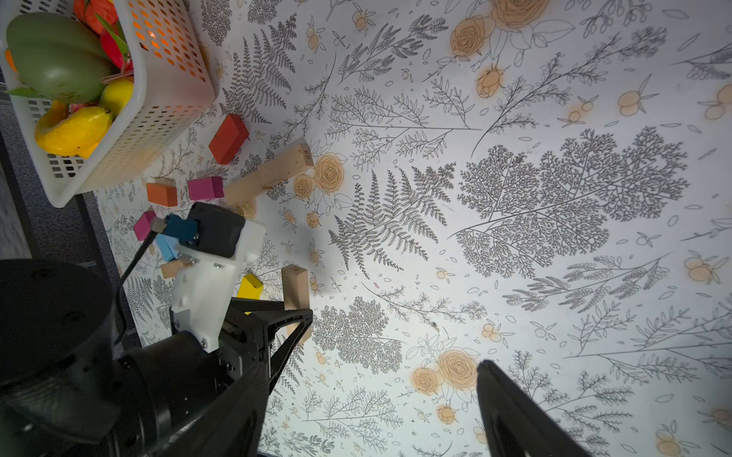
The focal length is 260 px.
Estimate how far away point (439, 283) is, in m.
0.26
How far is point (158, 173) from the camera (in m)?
0.45
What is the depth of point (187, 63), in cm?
30.5
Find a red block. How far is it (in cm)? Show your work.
Location: (232, 134)
Edge pixels: (214, 158), (241, 120)
Span in the image = √((241 - 214)² + (158 - 120)²) = 47 px
True span ≈ 6.4 cm
Depth = focal length × true span / span in the image = 260 × 6.4 / 47 = 35.4 cm
